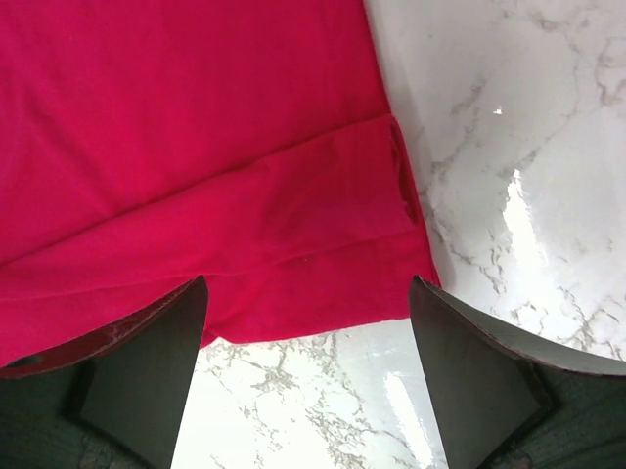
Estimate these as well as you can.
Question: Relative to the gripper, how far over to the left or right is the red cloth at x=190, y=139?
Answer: Roughly 2.3 inches to the left for the red cloth at x=190, y=139.

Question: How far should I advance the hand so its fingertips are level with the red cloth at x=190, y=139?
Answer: 3.3 inches or so.

